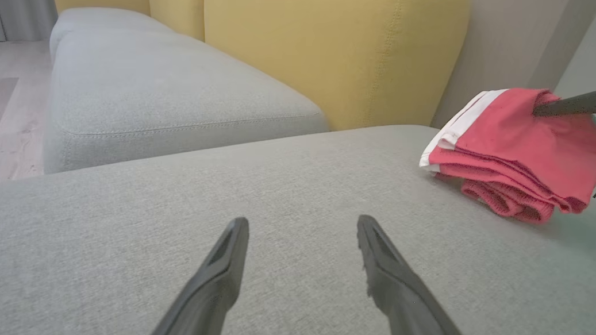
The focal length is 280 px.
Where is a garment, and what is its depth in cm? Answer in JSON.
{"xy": [513, 147], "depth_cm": 29.6}
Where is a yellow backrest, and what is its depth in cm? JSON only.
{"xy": [335, 51], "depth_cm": 68.4}
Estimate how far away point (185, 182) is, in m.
0.27
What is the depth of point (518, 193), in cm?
28.2
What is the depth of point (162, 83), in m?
0.57
